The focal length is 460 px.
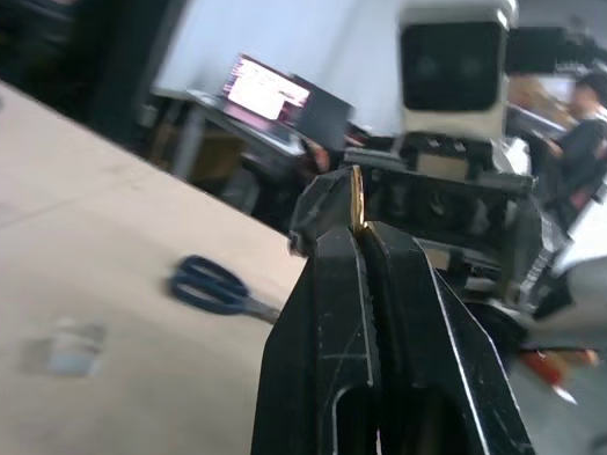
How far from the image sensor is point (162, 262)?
1.393 feet

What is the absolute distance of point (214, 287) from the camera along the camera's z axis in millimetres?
413

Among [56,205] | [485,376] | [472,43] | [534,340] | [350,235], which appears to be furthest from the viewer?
[56,205]

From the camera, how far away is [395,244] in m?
0.080

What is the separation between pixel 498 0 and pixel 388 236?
0.400 ft

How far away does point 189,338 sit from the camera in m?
0.350

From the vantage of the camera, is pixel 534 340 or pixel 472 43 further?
pixel 534 340

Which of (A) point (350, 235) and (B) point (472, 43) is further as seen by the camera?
(B) point (472, 43)

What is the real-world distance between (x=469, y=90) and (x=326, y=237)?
12.3 centimetres

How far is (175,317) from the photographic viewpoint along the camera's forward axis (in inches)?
14.36

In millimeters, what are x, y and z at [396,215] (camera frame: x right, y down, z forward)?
(37, -5, 179)

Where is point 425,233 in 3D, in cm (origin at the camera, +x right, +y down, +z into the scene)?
(4.6, 0.2, 17.2)

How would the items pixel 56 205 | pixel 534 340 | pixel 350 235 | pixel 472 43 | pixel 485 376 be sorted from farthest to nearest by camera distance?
pixel 56 205 > pixel 534 340 > pixel 472 43 > pixel 350 235 > pixel 485 376

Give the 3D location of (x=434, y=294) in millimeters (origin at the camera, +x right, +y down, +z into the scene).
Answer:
(20, 10, 68)

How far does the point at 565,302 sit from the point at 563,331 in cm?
1.9

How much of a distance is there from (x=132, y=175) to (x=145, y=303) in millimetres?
270

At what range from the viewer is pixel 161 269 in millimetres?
414

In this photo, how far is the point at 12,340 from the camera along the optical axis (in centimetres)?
27.1

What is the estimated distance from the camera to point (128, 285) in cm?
37.2

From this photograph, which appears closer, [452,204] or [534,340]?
[452,204]

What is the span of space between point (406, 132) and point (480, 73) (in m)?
0.039

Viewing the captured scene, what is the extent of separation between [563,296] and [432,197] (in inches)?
7.57

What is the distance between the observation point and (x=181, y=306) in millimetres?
382
